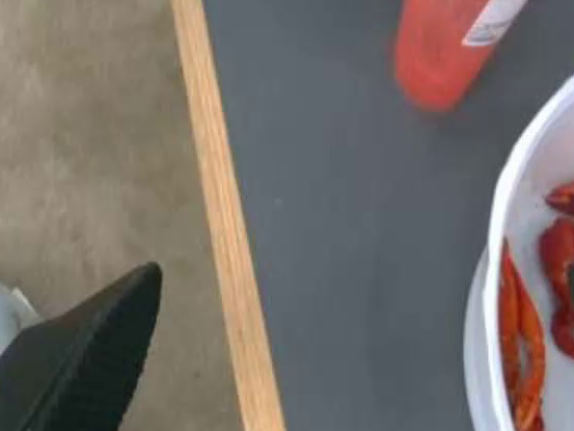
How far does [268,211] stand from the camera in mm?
328

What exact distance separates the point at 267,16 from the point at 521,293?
224mm

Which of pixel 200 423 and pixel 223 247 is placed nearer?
pixel 223 247

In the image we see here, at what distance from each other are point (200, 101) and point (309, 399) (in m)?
0.17

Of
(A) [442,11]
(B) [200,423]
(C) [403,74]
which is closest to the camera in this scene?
(A) [442,11]

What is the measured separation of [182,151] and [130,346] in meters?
1.12

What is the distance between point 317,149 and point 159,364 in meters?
0.84

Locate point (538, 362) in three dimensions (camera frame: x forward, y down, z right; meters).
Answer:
(0.289, 0.066, 0.150)

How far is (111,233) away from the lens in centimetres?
115.1

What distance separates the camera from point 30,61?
4.072 feet

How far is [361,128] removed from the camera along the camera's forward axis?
0.34 m

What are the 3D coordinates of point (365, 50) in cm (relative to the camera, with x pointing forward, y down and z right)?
(36.0, -8.9, 5.7)

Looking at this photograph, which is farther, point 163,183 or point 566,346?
point 163,183

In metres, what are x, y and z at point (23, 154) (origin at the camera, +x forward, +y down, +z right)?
(1.185, -0.104, -0.596)

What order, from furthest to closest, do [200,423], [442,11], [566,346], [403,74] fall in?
[200,423] > [403,74] > [566,346] > [442,11]

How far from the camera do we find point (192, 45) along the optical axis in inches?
14.26

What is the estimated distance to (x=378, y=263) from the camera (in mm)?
321

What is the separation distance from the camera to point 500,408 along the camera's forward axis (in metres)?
0.21

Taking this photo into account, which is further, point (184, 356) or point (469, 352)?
point (184, 356)

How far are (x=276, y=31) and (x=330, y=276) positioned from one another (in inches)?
5.51

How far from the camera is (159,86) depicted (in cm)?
124.0

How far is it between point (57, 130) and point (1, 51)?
0.703 ft

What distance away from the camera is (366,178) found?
33.5 centimetres
